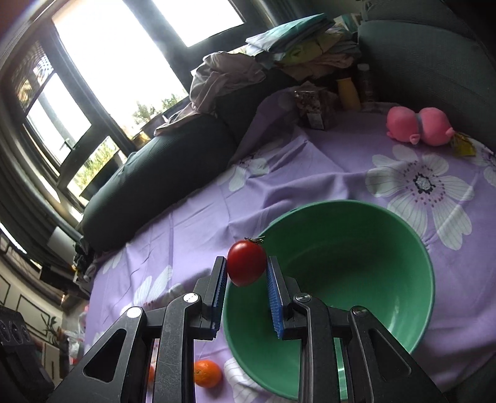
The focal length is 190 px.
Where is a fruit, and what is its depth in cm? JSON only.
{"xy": [247, 259], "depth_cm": 11.1}
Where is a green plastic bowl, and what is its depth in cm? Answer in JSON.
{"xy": [348, 252], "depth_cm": 21.6}
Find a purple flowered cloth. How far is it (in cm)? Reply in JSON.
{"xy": [248, 196], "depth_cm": 41.1}
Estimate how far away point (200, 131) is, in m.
0.548
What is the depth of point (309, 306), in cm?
7.0
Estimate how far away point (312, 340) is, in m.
0.052
